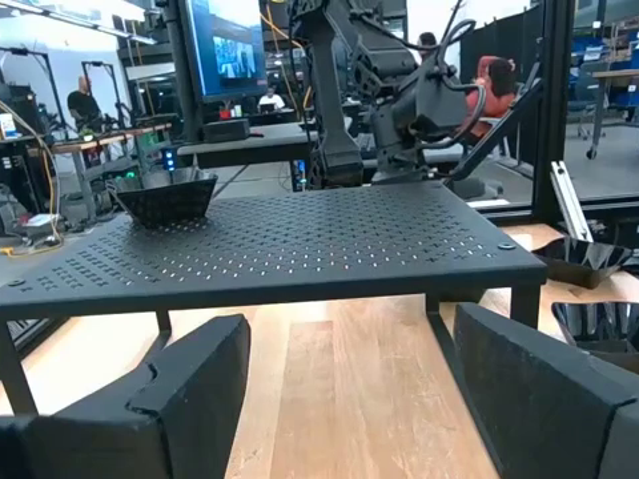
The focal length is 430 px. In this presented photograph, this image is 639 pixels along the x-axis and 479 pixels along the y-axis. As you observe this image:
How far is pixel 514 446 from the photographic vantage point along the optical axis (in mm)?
81

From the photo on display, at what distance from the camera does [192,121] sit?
1216 mm

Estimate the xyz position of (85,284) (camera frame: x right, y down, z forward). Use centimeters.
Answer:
(-14.2, 2.7, 25.7)

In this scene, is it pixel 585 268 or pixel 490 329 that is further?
pixel 585 268

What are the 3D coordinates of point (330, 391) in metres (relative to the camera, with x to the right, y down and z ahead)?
(0.010, 0.137, 0.385)

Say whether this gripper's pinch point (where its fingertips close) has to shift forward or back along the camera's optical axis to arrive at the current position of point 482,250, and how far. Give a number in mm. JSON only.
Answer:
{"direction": "forward", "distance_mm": 142}

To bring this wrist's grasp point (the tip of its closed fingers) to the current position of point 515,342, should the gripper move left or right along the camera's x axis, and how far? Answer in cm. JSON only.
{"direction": "right", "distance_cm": 2.9}

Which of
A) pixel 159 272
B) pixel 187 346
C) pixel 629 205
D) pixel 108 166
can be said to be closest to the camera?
pixel 187 346

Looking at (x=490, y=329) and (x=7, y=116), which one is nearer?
(x=490, y=329)

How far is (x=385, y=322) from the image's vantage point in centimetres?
49.0

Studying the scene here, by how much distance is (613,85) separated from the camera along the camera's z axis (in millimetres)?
4280

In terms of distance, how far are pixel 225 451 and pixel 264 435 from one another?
27.8 cm

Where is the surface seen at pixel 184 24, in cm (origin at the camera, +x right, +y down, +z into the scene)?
(-35.4, -56.2, 111.6)

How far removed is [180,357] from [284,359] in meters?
0.377

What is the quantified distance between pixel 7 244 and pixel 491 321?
463.6 centimetres

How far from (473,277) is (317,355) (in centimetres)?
24.6

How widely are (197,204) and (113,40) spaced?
500.5 centimetres

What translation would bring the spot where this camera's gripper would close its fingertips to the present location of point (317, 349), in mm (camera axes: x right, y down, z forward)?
(-10, 95, 342)

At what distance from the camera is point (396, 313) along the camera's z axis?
0.507m

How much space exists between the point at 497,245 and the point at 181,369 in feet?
0.749

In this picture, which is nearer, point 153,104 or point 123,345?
point 123,345

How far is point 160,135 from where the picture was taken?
4.643m

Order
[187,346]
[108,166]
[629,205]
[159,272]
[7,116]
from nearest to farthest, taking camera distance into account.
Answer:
[187,346] < [159,272] < [629,205] < [7,116] < [108,166]

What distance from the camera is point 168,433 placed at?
0.199ft

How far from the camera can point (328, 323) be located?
498 millimetres

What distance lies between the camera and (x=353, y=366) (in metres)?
0.416

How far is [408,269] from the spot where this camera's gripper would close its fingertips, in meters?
0.135
